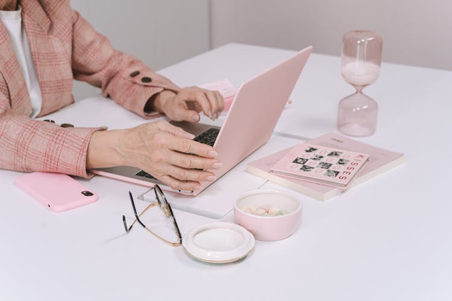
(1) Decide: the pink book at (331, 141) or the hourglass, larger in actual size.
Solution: The pink book
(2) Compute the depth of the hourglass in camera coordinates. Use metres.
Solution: 1.48 m
